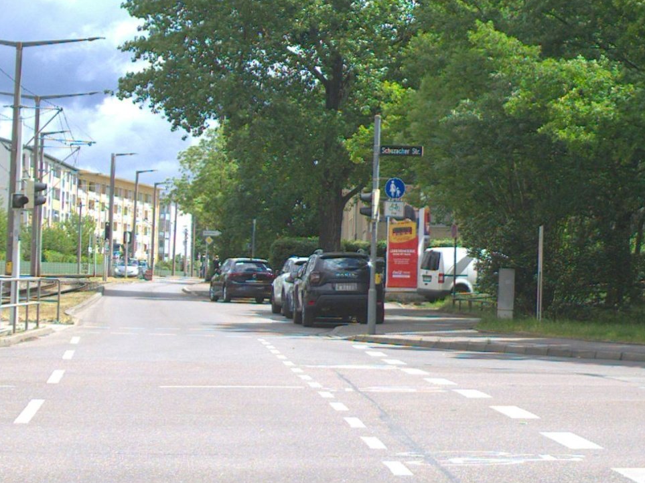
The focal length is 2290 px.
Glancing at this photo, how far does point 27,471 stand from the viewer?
48.1ft

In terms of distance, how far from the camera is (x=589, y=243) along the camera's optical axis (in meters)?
47.7

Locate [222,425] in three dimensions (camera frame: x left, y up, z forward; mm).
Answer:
(804, -1475, 18468)

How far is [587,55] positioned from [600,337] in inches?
304

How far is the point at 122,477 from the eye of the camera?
14279 mm

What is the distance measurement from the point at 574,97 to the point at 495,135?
224 centimetres

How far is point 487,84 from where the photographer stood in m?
49.6

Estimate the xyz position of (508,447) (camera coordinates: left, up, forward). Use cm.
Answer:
(-136, -150, 1677)

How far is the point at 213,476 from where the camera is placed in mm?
14324

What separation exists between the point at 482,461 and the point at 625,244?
3356 cm

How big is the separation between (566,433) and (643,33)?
2740 centimetres

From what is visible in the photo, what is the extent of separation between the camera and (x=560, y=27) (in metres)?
48.7

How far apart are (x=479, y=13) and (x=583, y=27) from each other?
3.37 metres

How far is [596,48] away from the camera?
48.2m

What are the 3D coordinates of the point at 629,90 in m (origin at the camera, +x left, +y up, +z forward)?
(-5.62, 2.75, 42.01)

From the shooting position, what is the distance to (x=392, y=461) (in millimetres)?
15680

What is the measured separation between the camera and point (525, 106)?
142 feet
